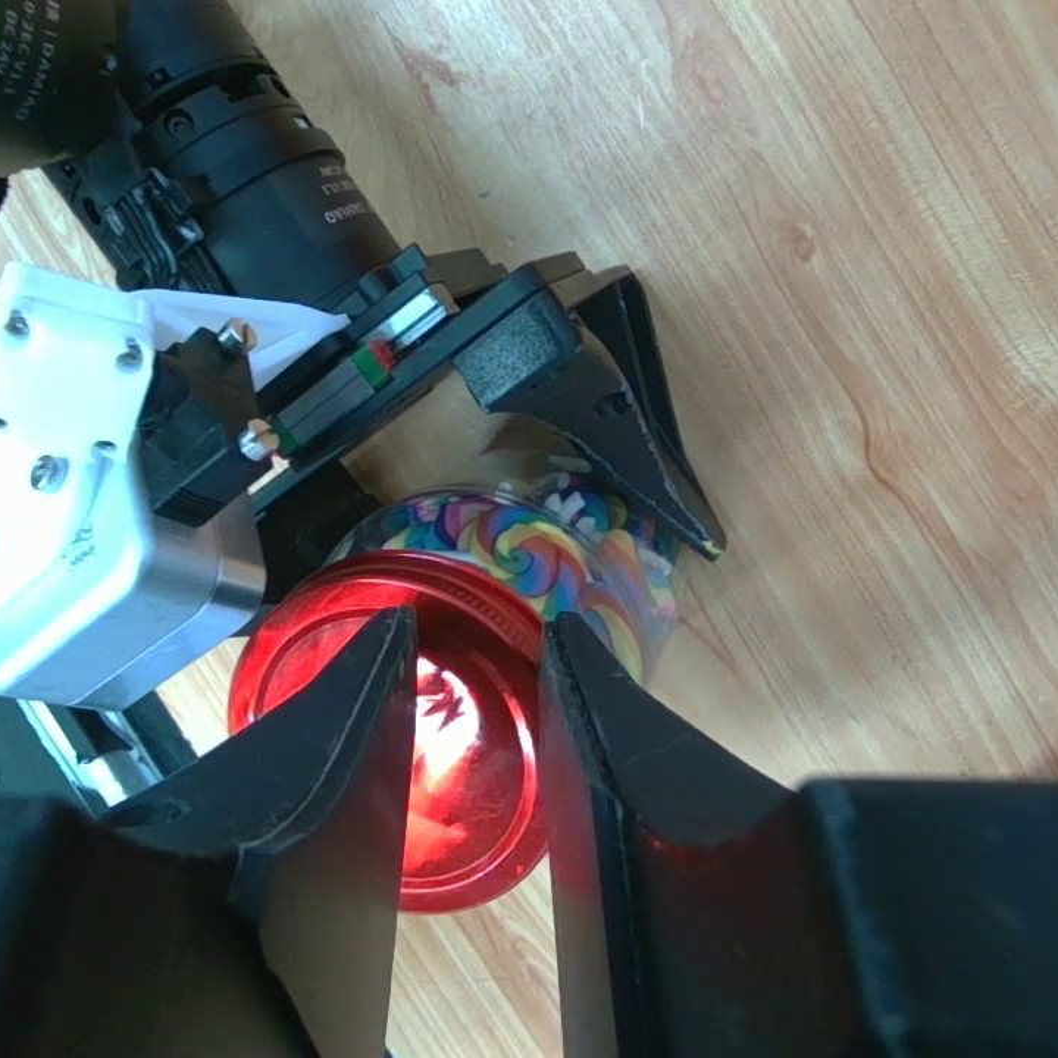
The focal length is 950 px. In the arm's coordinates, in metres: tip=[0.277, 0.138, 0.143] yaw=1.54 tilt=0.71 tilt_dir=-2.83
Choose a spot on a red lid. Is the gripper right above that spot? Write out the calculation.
Red lid: at (476, 828)
Going straight down, the gripper lands at: (474, 630)
Error right in the image ≈ 0.002 m
Error up in the image ≈ -0.033 m
Image right, in the arm's axes = (cos(yaw), sin(yaw)) = (cos(1.54), sin(1.54)) = (0.031, 1.000)
Image up, in the arm's axes = (-sin(yaw), cos(yaw)) = (-1.000, 0.031)
Move = error right * image right + error up * image up = 0.002 * (0.031, 1.000) + (-0.033) * (-1.000, 0.031) = (0.033, 0.001) m
Goal = tip + move = (0.277, 0.138) + (0.033, 0.001) = (0.310, 0.139) m
Distance to move = sqrt(0.033^2 + 0.001^2) = 0.033 m
Lined up (within 0.02 m)? 0.033 >= 0.02, so no
